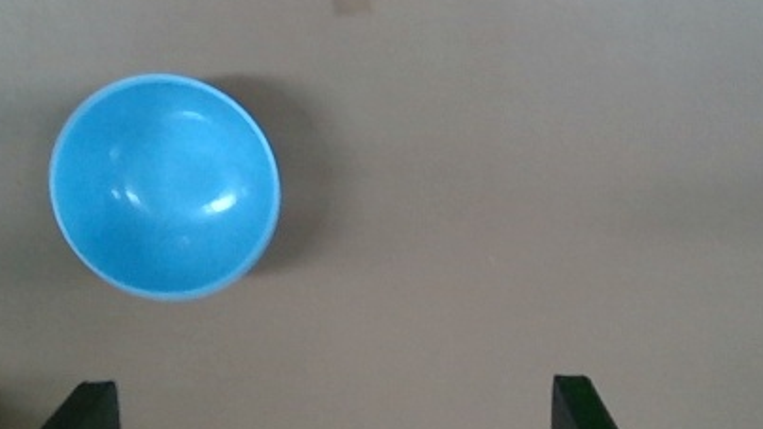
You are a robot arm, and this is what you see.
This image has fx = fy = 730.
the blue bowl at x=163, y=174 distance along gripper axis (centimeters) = 30.8
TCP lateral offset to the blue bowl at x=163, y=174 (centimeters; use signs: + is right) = -13.3
